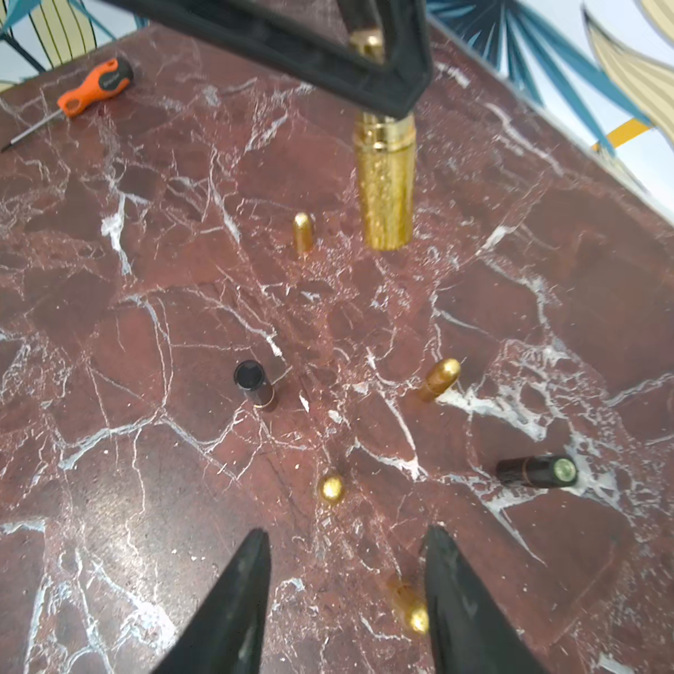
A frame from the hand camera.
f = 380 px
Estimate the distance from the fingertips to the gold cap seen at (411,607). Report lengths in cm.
15.9
